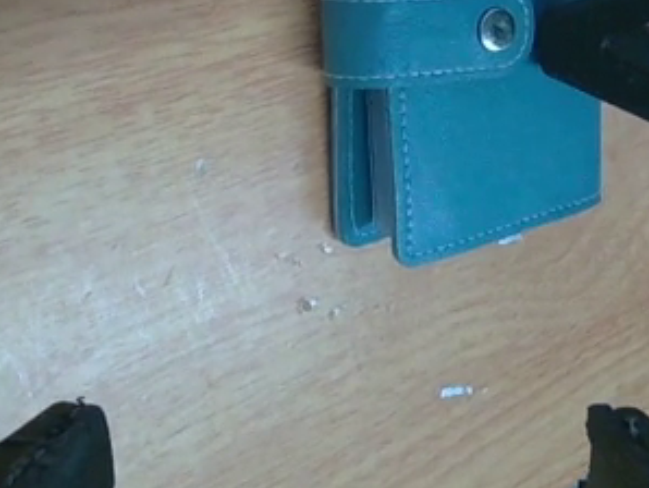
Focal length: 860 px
Which is the more faraway one, the surface at x=493, y=362 or the surface at x=338, y=31? Answer in JSON.
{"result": "surface at x=493, y=362"}
distance from camera to the surface at x=332, y=386? I need it in mm. Answer in JSON.
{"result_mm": 219}
Is the surface at x=541, y=482 nearer than 500 millimeters to the camera or not? Answer in JSON.
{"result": true}
Please determine how far apart the surface at x=408, y=430 and the surface at x=558, y=5 are. I need it in mm. Answer in JSON.
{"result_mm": 119}
Let me know the depth of the surface at x=408, y=430. I need it in mm. Answer in JSON.
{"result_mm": 238}
Is the gap between the camera and the surface at x=408, y=449 smaller than 300 millimeters? Answer in JSON.
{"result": true}
Estimate depth: the surface at x=558, y=5. I need it in mm. Answer in JSON.
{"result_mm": 193}
